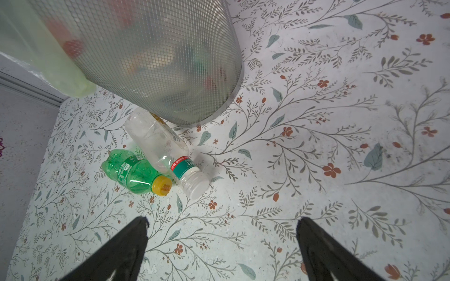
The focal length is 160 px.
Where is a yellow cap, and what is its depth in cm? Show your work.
Location: (161, 185)
Endpoints: (153, 181), (170, 190)
Apparent span = sqrt((170 - 153)**2 + (190 - 181)**2) = 19 px
Real span ~ 3.2 cm
Distance from the camera = focal length * real span / apparent span = 160 * 3.2 / 19 = 26.9 cm
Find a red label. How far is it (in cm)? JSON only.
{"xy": [183, 158], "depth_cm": 26.2}
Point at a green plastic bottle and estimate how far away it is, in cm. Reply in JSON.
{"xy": [129, 169], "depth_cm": 27.8}
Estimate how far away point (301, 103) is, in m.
0.252
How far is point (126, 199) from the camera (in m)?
0.342
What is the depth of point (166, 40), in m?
0.170
